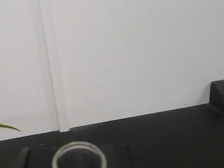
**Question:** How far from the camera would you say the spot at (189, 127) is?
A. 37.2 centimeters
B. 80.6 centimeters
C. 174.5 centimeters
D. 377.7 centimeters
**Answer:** B.

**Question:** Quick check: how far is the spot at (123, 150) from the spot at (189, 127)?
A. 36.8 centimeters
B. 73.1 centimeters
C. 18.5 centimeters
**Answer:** B.

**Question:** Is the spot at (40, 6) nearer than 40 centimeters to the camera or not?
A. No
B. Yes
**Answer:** A.

